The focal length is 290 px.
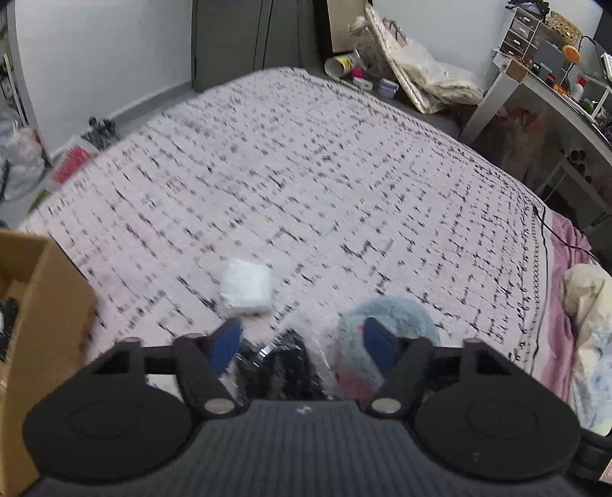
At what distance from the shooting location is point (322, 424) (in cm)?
5.3

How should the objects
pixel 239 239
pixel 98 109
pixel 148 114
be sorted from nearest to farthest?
pixel 239 239 < pixel 98 109 < pixel 148 114

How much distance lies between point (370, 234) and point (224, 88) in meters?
0.404

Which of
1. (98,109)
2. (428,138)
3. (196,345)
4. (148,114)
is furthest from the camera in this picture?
(148,114)

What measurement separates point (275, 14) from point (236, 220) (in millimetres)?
1132

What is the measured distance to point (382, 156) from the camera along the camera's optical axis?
1.304ft

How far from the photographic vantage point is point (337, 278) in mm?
262

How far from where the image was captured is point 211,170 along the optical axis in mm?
326

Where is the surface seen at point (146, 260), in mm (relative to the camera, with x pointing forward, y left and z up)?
(250, 154, -6)

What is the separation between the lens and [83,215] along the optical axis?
0.264 metres

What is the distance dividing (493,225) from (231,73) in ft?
4.509

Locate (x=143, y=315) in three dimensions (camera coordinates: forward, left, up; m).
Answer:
(0.222, 0.143, -0.055)

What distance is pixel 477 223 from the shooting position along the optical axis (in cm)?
33.8

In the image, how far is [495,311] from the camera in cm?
25.1

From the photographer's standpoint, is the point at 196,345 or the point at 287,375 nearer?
the point at 196,345

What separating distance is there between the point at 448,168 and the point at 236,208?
0.345m

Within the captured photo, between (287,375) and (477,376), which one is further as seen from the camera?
(287,375)

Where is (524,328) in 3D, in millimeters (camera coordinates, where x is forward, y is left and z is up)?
(240, -249, -83)

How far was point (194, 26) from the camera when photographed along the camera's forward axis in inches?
41.31

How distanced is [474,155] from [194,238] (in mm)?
499

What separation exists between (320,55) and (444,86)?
0.339m

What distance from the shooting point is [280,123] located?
1.334ft

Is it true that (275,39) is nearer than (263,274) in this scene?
No
